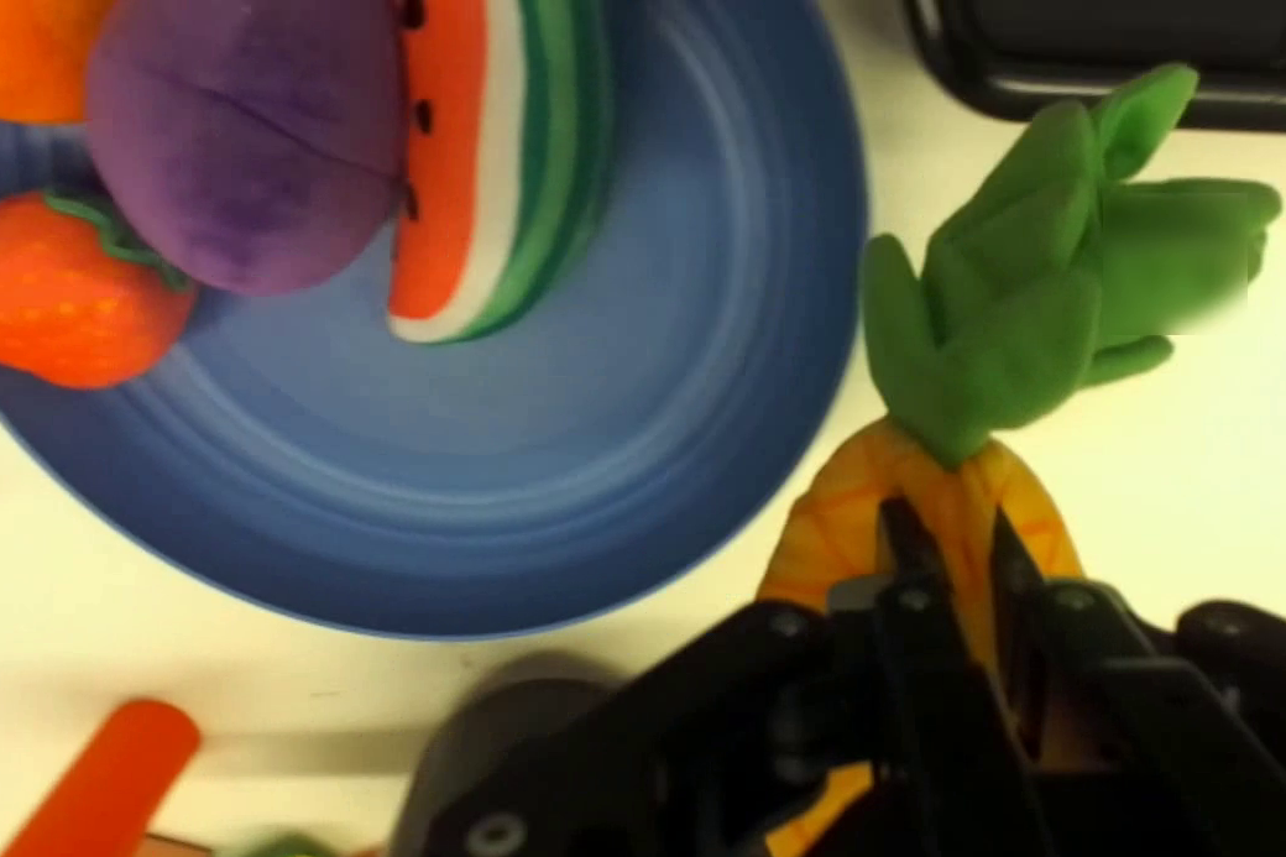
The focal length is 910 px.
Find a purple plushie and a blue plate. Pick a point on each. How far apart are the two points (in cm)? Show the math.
Purple plushie: pixel (246, 131), depth: about 19.5 cm
Blue plate: pixel (444, 492), depth: about 31.0 cm
Offset across the image: about 8.3 cm
Depth offset = 31.0 - 19.5 = 11.5 cm
Distance = sqrt(offset across the image^2 + depth offset^2) = sqrt(8.3^2 + 11.5^2) = 14.2 cm
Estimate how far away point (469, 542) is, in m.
0.31
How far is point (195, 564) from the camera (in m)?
0.28
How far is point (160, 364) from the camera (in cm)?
28.1
